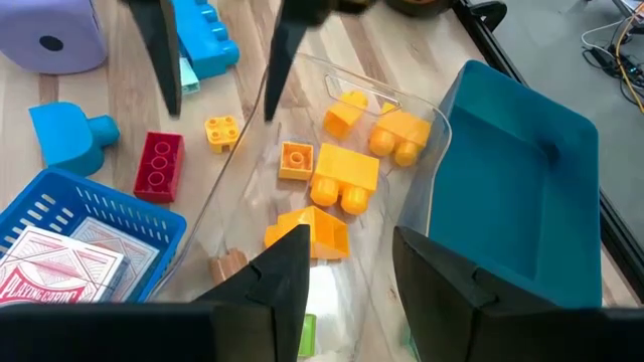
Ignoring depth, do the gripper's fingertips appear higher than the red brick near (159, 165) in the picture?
No
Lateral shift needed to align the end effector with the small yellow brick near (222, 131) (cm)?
Left by 11 cm
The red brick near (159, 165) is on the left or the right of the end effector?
Left
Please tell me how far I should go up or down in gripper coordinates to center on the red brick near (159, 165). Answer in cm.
Down by 4 cm
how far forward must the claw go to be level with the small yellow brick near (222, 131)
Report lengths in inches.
9 in
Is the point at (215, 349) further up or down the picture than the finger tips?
Down
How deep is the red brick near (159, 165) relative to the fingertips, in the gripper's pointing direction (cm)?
20 cm
